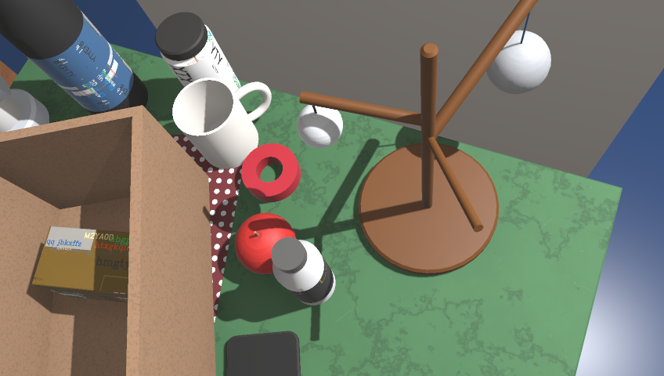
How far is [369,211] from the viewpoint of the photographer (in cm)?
60.2

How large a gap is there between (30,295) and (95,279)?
0.099 metres

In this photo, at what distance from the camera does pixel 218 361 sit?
0.581 metres

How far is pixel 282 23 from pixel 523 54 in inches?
18.28

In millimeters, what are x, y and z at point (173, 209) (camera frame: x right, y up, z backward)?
(-155, -21, -539)

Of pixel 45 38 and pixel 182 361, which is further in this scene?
pixel 45 38

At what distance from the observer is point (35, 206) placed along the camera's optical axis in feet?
2.071

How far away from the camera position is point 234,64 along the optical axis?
104.5 cm

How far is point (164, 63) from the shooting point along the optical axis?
740mm

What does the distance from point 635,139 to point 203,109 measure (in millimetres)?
1199

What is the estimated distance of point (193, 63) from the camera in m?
0.592

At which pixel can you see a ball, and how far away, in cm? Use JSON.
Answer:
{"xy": [521, 64], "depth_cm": 47.6}

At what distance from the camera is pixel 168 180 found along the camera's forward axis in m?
0.540

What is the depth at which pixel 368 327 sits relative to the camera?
57.0 centimetres

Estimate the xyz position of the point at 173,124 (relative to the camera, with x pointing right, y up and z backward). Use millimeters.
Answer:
(-202, 81, -701)

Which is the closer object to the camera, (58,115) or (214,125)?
(214,125)

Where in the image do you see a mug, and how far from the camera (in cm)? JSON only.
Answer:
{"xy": [211, 111], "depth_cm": 66.6}

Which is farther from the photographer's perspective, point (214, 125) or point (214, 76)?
point (214, 125)

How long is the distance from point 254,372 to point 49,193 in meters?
0.313
